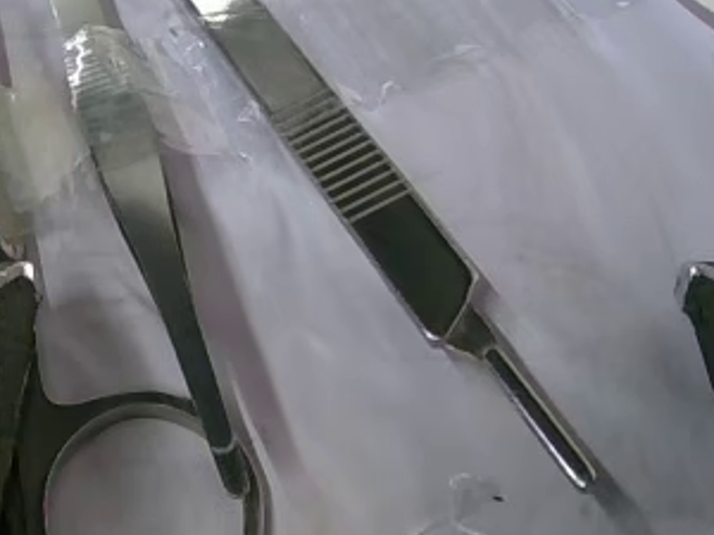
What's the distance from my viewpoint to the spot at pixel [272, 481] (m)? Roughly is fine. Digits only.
0.10
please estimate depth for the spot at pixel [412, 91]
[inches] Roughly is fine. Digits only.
5
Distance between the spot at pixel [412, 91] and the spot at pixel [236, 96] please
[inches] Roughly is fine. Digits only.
1
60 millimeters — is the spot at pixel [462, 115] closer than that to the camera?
No.
